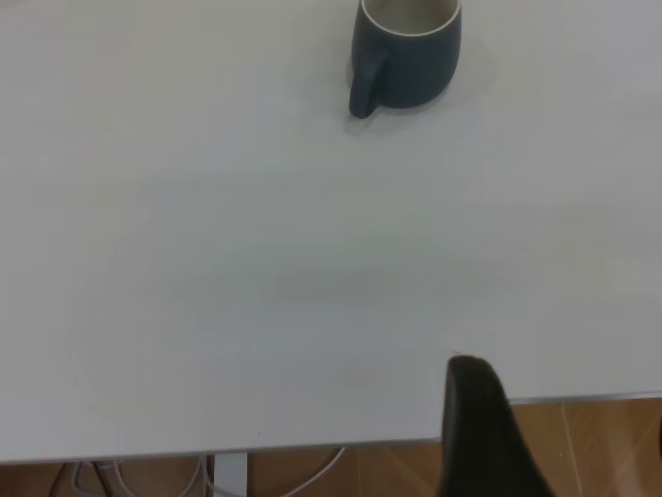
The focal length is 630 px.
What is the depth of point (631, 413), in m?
1.276
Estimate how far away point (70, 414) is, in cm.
44.8
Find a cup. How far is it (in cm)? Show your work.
Pixel: (405, 44)
Edge pixels: (352, 59), (457, 59)
Size in pixels = 457 - 352 = 105 px
Actual size: about 8.8 cm
Distance from the camera = focal length * actual size / size in pixels = 630 * 8.8 / 105 = 52.8 cm
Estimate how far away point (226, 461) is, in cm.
119.1
